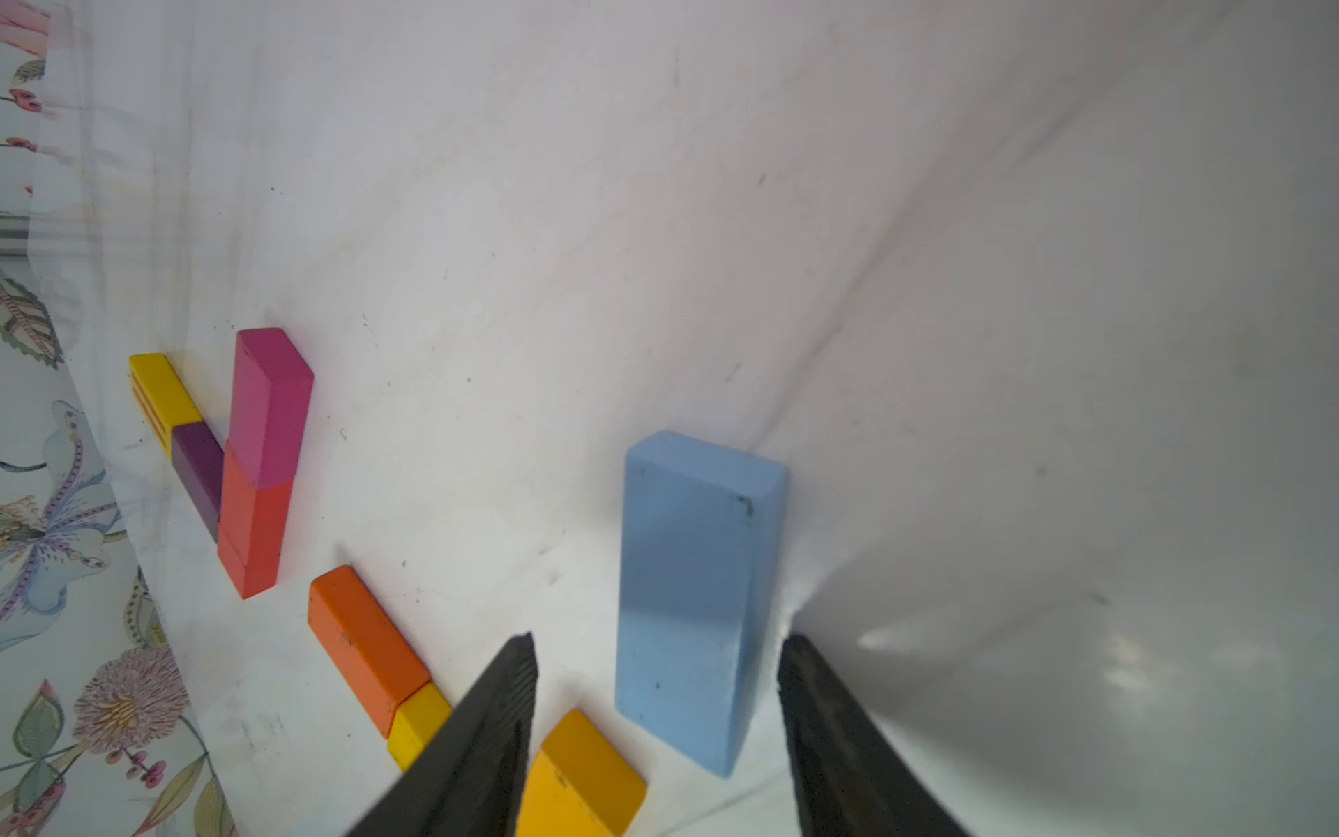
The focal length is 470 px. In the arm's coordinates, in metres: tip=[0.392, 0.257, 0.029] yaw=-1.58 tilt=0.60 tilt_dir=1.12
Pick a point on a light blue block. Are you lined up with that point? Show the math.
Light blue block: pixel (694, 596)
Where the gripper would land, going straight down: (656, 668)
Gap right in the picture ≈ 0.008 m
Gap up in the picture ≈ 0.019 m
Picture right, in the arm's axes = (cos(yaw), sin(yaw)) = (cos(-1.58), sin(-1.58)) = (-0.009, -1.000)
Picture up, in the arm's axes = (-sin(yaw), cos(yaw)) = (1.000, -0.009)
Move = gap right × picture right + gap up × picture up = 0.008 × (-0.009, -1.000) + 0.019 × (1.000, -0.009) = (0.019, -0.008) m
Target = tip + move = (0.392, 0.257) + (0.019, -0.008) = (0.411, 0.249) m
Length of the move = √(0.019² + (-0.008)²) = 0.021 m
Lined up (within 0.02 m)? 0.021 ≥ 0.02, so no
